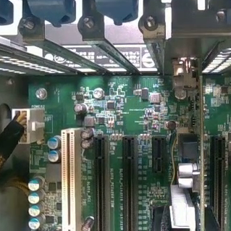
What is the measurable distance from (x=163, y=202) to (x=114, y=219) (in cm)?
3.7

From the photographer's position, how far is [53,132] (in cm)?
21.7

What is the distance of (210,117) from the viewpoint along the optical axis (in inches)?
7.66

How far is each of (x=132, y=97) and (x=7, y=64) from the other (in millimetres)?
84

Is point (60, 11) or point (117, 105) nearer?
point (60, 11)

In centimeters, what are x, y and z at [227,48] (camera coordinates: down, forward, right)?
(-2.5, 10.1, 4.2)

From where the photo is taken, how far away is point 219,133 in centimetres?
19.4

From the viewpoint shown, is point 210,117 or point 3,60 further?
point 210,117

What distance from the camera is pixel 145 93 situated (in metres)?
0.202

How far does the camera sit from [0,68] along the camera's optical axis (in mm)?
171

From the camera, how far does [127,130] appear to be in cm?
20.7

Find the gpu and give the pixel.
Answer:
(183, 210)

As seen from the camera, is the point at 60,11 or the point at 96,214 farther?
the point at 96,214

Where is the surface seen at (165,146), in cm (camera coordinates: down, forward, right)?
(2.2, 19.8, 3.5)

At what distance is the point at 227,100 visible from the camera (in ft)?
0.629

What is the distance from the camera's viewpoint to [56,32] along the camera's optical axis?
104mm

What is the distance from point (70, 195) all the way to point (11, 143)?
6.3cm
